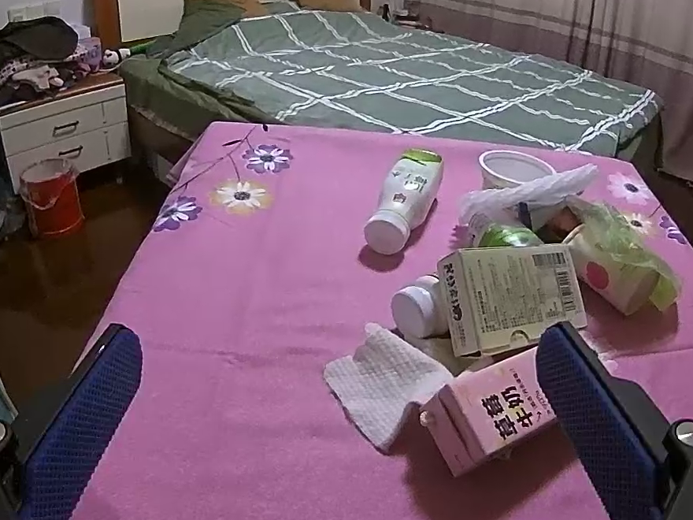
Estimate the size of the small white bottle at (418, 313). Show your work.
Real span ≈ 4.2 cm
Edges: (412, 283), (424, 338)
Span in the image = √((424 - 412)² + (338 - 283)²) = 56 px
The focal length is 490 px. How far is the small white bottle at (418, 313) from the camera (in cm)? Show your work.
Depth = focal length · real span / span in the image = 490 · 4.2 / 56 = 36.8 cm
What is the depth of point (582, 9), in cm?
275.2
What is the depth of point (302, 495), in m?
0.24
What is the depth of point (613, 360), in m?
0.33
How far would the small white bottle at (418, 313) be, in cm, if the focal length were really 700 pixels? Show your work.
Depth = focal length · real span / span in the image = 700 · 4.2 / 56 = 52.5 cm
